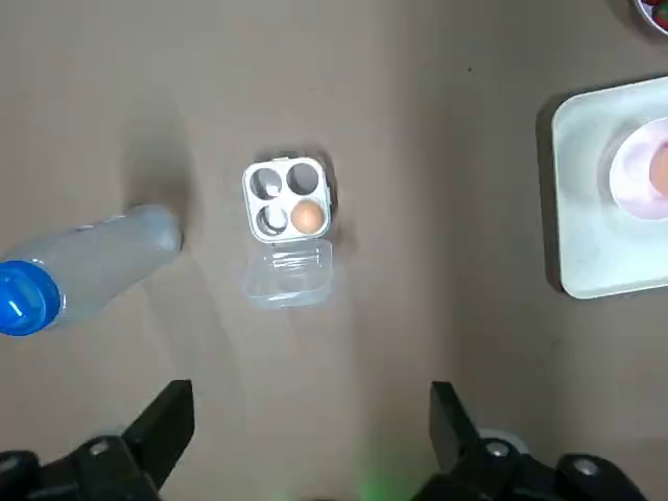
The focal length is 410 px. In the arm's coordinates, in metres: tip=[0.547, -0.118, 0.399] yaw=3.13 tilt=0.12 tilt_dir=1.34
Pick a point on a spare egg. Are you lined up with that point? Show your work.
Spare egg: pixel (306, 216)
Where the gripper would land: (342, 222)
Error right in the picture ≈ -0.041 m
Error up in the picture ≈ 0.017 m
Picture right, in the arm's axes = (cos(yaw), sin(yaw)) = (cos(3.13), sin(3.13)) = (-1.000, 0.012)
Picture up, in the arm's axes = (-sin(yaw), cos(yaw)) = (-0.012, -1.000)
Move = error right · picture right + error up · picture up = -0.041 · (-1.000, 0.012) + 0.017 · (-0.012, -1.000) = (0.041, -0.017) m
Goal = tip + move = (0.547, -0.118) + (0.041, -0.017) = (0.588, -0.135) m
Distance to move = √(0.041² + (-0.017)²) = 0.044 m
Lined up (within 0.02 m)? 0.044 ≥ 0.02, so no
